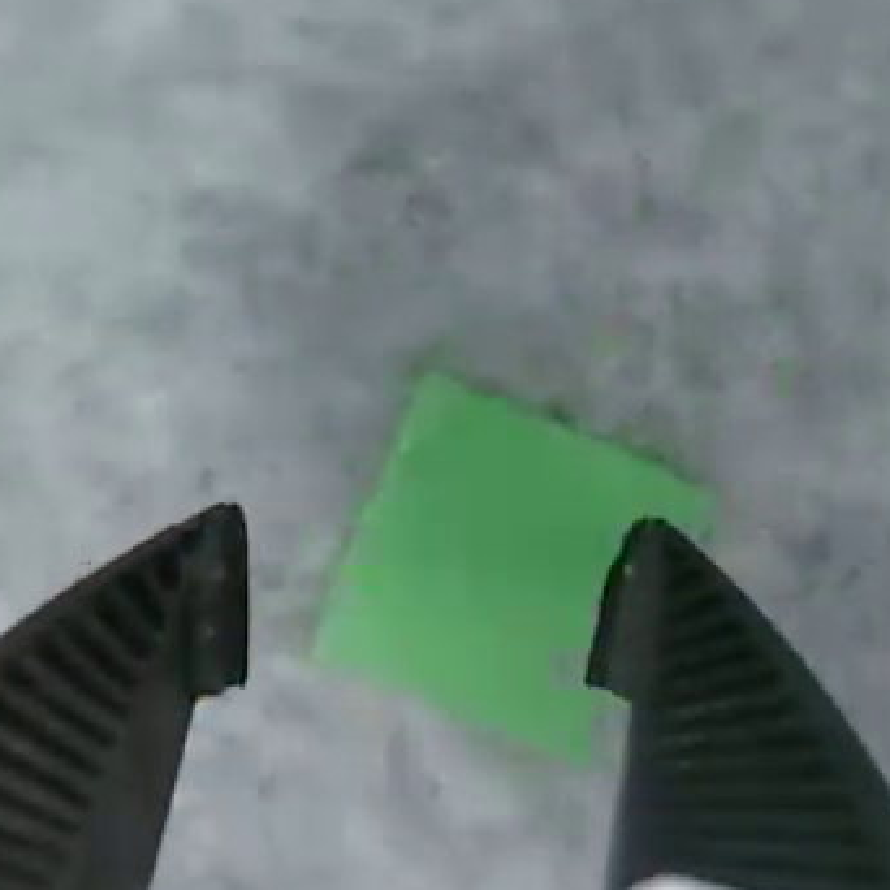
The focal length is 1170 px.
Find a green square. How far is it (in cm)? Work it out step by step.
Location: (464, 597)
Edge pixels: (451, 713), (571, 431)
Apparent span = √((571 - 451)² + (713 - 431)²) = 306 px
Actual span ≈ 3.5 cm
Depth = focal length · actual span / apparent span = 1170 · 3.5 / 306 = 13.4 cm
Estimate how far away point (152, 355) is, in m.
0.14
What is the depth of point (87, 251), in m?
0.14
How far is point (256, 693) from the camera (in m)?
0.15
